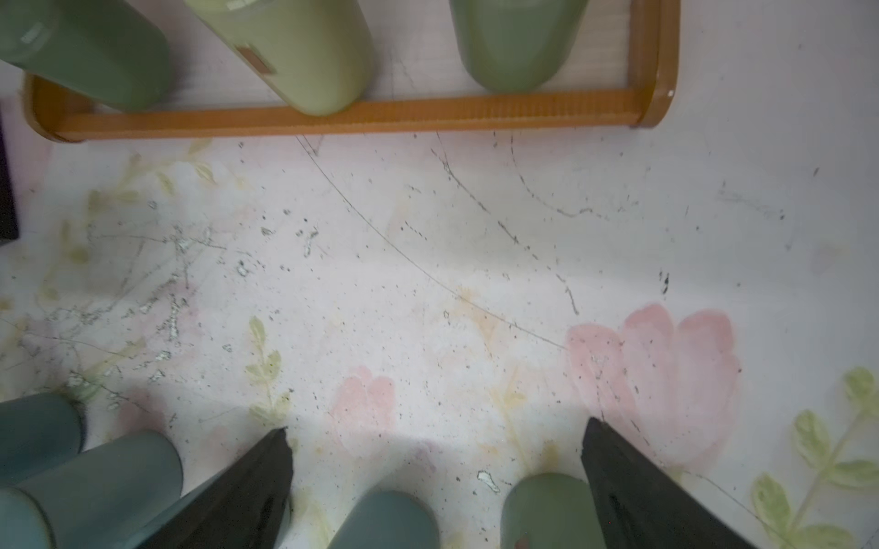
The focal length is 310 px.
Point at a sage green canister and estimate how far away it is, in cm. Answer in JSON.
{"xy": [517, 37], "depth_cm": 15.1}
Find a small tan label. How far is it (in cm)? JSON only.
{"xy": [245, 50], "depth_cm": 16.5}
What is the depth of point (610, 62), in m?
0.21
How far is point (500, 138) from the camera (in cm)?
22.4
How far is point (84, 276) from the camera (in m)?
0.30
